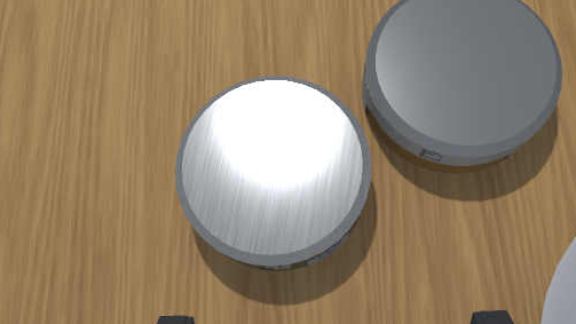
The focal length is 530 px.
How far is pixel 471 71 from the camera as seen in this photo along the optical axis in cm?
23.2

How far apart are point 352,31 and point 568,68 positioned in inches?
4.28

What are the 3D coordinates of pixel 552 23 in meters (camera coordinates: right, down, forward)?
(0.135, -0.071, 0.274)

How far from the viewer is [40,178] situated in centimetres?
26.9

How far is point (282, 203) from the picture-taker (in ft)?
0.727

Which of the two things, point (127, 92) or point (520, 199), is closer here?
point (520, 199)

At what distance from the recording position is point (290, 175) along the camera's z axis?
225 mm

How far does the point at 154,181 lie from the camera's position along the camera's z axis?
0.265 meters

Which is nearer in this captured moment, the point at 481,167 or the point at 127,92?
the point at 481,167

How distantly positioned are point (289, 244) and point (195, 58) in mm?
120

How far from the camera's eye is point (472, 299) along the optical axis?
0.239m

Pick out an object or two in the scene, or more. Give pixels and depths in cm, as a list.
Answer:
- can [274,173]: 22.5 cm

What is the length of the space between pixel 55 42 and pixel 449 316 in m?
0.245

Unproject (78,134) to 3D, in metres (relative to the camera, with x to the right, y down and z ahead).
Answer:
(-0.108, -0.014, 0.275)

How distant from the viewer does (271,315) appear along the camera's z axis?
243 millimetres

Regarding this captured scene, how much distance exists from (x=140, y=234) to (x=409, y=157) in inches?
5.24

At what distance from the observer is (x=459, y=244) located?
24.6 cm
